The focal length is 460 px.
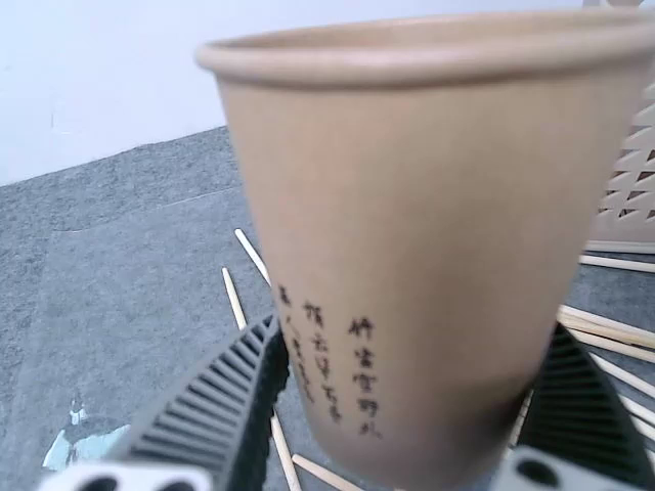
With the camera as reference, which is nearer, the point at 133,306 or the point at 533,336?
the point at 533,336

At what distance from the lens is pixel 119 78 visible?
1.284 feet

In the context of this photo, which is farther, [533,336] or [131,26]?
[131,26]

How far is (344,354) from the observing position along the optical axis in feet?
0.26

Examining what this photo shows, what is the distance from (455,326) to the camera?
69mm

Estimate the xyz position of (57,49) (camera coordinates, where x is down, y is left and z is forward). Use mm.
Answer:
(-155, 210, 375)

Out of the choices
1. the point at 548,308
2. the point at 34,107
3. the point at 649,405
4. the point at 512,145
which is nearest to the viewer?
the point at 512,145

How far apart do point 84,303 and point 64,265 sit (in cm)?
3.7

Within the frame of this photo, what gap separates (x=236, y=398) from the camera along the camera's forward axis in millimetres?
92

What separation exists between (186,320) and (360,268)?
0.23 m

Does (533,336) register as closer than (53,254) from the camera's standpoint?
Yes

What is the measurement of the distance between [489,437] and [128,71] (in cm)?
40.0

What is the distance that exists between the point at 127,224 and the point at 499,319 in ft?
0.99

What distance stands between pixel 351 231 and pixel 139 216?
0.30 m

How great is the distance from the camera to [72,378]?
0.26 metres

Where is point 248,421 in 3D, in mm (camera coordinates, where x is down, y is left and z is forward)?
(34, 13, 87)

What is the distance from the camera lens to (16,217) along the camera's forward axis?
344 millimetres

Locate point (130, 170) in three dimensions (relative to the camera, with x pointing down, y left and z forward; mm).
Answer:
(-54, 142, 352)

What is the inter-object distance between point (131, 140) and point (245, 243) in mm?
173

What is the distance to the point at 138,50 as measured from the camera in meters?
0.39

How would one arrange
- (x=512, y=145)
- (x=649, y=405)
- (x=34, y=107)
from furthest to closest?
(x=34, y=107) > (x=649, y=405) > (x=512, y=145)

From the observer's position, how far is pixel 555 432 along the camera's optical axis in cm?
8.0

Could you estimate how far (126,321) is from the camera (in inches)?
11.01
